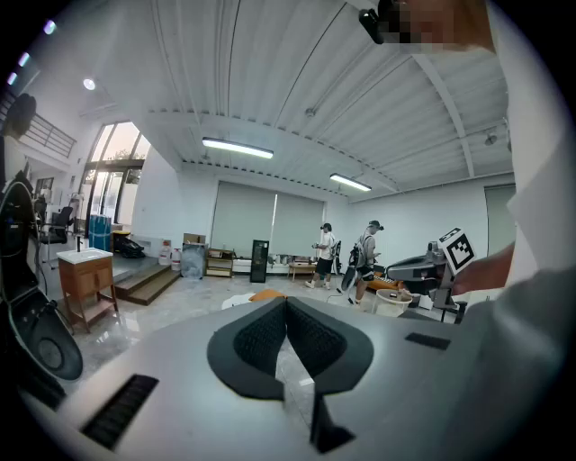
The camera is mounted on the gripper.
Operator: How far away from the viewer does the surface at x=222, y=292 sit in m? Format: JSON
Robot: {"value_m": 2.39}
Operator: Tell me which of the surface at x=231, y=117 and the surface at x=291, y=195 is more distant from the lens. Format: JSON
Robot: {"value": "surface at x=291, y=195"}
Operator: Which one is deeper in the image, the surface at x=224, y=150 or the surface at x=177, y=301? Format: JSON
Robot: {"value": "surface at x=224, y=150"}
Operator: How far does the surface at x=260, y=140 lie from the point of view of this shot in m? Format: JSON
Robot: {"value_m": 2.19}
Operator: Give the depth of the surface at x=328, y=214 relative to the camera. [m] Format: JSON
Robot: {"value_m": 4.58}
